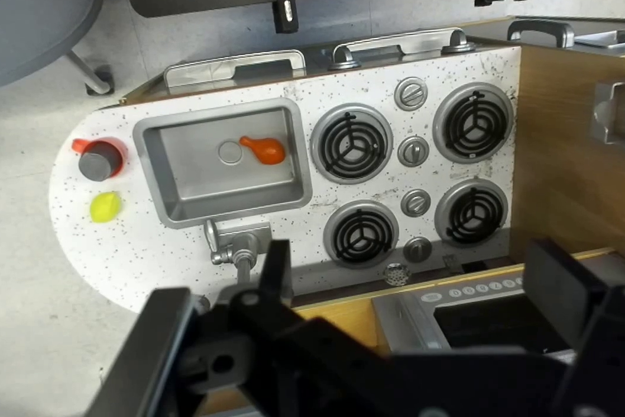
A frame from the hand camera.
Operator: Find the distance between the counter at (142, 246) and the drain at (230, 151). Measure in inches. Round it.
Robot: 9 inches
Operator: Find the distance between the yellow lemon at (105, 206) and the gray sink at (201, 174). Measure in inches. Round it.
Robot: 6 inches
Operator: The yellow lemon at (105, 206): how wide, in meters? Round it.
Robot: 0.05 meters
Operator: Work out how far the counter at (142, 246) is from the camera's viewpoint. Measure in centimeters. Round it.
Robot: 74 centimeters
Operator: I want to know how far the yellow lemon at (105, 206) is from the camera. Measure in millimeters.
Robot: 693 millimeters
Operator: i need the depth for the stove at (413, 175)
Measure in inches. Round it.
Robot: 28 inches
